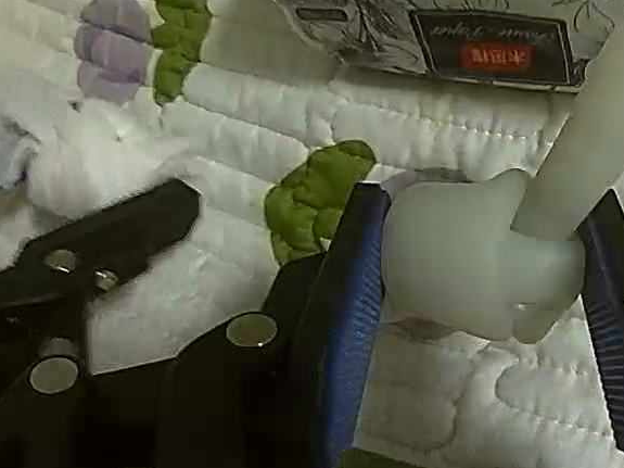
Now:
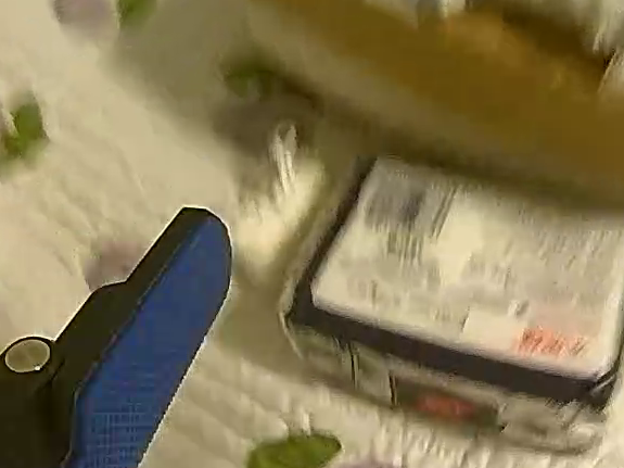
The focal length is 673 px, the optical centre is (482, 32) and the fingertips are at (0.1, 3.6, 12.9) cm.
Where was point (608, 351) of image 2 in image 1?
out of view
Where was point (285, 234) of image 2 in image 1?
out of view
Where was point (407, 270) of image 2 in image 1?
out of view
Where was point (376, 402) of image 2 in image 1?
[409, 81]
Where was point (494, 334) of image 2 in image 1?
out of view
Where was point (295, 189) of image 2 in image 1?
out of view
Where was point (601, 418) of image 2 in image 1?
out of view
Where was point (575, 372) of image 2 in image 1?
out of view
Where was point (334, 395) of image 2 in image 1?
[359, 91]
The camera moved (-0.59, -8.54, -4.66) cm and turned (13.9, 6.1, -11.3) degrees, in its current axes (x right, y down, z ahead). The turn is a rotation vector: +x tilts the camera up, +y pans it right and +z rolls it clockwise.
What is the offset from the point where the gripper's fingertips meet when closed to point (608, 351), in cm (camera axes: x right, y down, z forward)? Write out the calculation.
Match in image 1: out of view, so can't triangulate
Estimated depth ≈ 19.5 cm
Right of the camera ≈ 4.0 cm
Down from the camera ≈ 10.2 cm
Offset = (right, down, depth) - fingertips = (4.0, 10.2, 19.5) - (0.1, 3.6, 12.9) = (3.9, 6.6, 6.6) cm
Between the fingers? no
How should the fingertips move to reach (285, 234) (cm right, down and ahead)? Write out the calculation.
Match in image 1: out of view, so can't triangulate
Estimated depth ≈ 25.0 cm
Right of the camera ≈ -7.8 cm
Down from the camera ≈ 8.0 cm
Offset = (right, down, depth) - fingertips = (-7.8, 8.0, 25.0) - (0.1, 3.6, 12.9) = (-7.9, 4.4, 12.1) cm
Between the fingers? no
